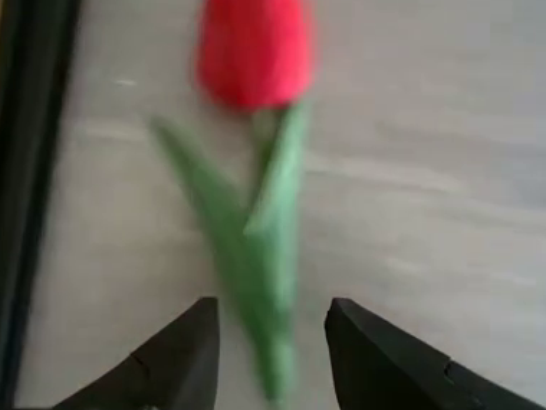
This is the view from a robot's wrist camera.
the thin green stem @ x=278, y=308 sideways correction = 9 mm right
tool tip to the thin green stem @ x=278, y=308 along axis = 37 mm
